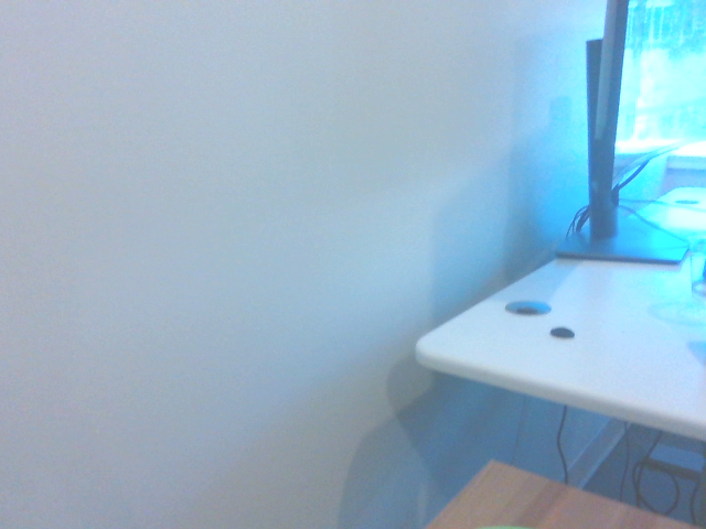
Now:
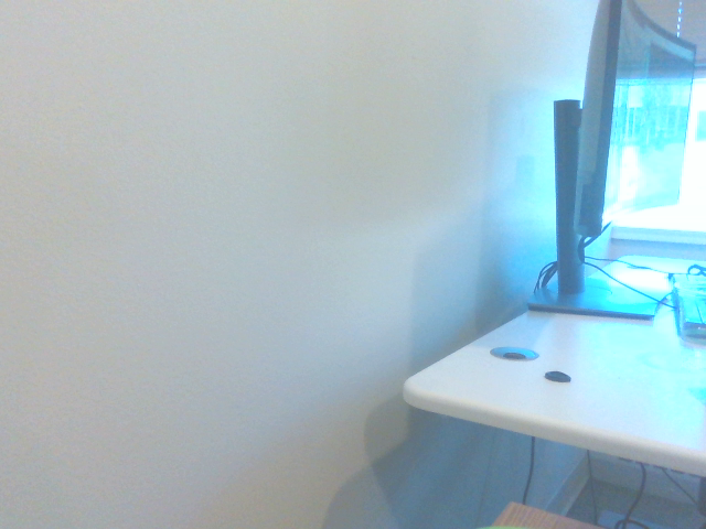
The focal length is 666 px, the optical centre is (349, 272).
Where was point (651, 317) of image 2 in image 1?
[679, 263]
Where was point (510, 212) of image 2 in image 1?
[540, 159]
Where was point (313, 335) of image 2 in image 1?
[326, 304]
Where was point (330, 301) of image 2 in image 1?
[341, 272]
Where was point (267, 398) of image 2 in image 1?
[283, 363]
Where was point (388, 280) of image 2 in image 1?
[402, 245]
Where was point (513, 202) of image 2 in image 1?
[543, 149]
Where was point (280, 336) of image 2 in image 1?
[292, 309]
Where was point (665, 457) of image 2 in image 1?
[644, 416]
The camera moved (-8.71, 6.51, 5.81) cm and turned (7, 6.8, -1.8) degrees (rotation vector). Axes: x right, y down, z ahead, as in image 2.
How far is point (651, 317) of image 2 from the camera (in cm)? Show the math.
Same point in image 1: (679, 263)
Lens distortion: small
Corrected for the turn = (679, 263) rotated by (-7, -6.8, 1.8) degrees = (586, 352)
Parallax in x = 586 - 651 = -65 px
Pixels from centre = 586 - 349 = 237 px
Depth = (focal length * move right - pixels from centre * move ahead) / parallax = (666 * (-8.71) - 237 * 5.81) / (-65) = (-5800.86 - 1376.97) / (-65) = -7177.83 / (-65) = 110.4 cm
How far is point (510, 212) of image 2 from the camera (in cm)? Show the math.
Same point in image 1: (540, 159)
Lens distortion: small
Corrected for the turn = (540, 159) rotated by (-7, -6.8, 1.8) degrees = (457, 248)
Parallax in x = 457 - 510 = -53 px
Pixels from centre = 457 - 349 = 108 px
Depth = (focal length * move right - pixels from centre * move ahead) / parallax = (666 * (-8.71) - 108 * 5.81) / (-53) = (-5800.86 - 627.48) / (-53) = -6428.34 / (-53) = 121.3 cm
